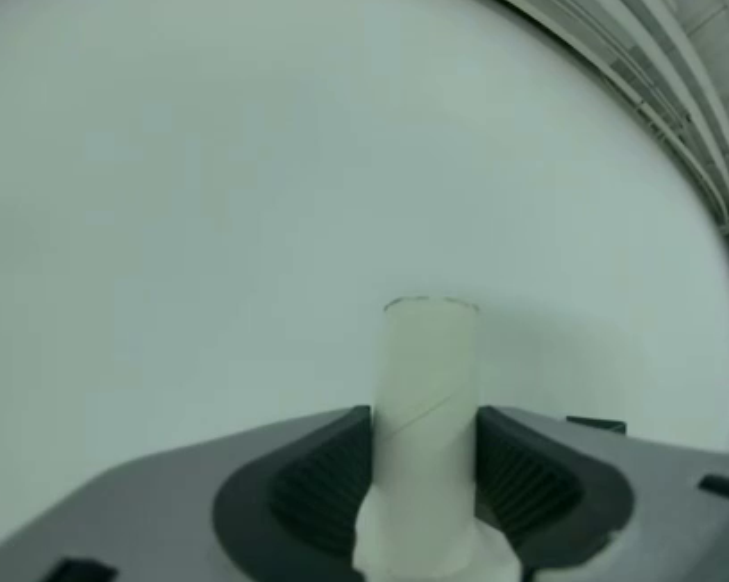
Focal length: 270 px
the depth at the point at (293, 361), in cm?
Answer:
approx. 22.6 cm
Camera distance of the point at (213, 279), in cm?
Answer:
approx. 22.9 cm
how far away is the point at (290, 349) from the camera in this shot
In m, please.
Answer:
approx. 0.228 m
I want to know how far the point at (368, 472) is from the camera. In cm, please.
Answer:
approx. 11.2 cm
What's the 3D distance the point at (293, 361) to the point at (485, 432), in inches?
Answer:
approx. 6.5 in
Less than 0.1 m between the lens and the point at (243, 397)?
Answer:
no
